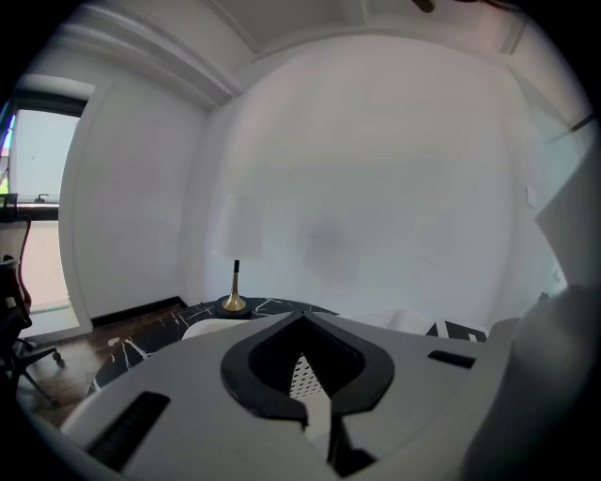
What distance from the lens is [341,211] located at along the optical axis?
54.4 cm

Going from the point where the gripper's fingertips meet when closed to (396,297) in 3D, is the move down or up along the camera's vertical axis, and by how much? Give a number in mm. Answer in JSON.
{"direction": "down", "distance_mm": 164}

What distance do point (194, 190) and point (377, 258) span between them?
1365mm

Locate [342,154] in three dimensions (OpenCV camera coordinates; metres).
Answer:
(0.173, -0.364, 0.530)

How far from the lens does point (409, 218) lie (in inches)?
17.45

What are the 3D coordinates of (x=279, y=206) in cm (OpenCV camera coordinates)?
(-10.2, -16.5, 65.5)

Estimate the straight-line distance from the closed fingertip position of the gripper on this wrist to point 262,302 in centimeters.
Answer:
49.5

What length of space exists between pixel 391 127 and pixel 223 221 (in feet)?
2.391

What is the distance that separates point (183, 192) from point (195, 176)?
0.720ft

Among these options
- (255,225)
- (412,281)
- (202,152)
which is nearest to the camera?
(255,225)

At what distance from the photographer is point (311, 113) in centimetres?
57.1

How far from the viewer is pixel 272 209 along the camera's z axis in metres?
0.670

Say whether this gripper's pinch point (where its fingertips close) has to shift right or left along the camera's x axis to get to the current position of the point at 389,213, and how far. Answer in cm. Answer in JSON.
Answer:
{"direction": "right", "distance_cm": 32.0}

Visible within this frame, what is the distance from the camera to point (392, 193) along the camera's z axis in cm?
46.4

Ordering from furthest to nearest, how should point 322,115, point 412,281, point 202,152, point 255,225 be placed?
point 202,152 > point 322,115 > point 412,281 > point 255,225

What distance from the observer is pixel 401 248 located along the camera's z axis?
45.9 centimetres

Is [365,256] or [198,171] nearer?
[365,256]

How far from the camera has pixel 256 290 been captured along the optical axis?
2.377ft

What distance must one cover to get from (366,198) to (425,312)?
513 mm

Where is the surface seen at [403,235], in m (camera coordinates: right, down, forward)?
(0.376, -0.021, 0.456)

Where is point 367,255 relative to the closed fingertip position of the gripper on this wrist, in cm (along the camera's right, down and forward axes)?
(24.6, 0.0, 40.0)

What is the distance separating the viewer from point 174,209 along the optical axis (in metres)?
1.011

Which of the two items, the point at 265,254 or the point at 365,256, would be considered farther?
the point at 265,254

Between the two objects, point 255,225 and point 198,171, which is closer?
point 255,225

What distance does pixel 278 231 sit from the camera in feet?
2.166

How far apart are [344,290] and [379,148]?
1.955 feet

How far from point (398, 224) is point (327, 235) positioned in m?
0.278
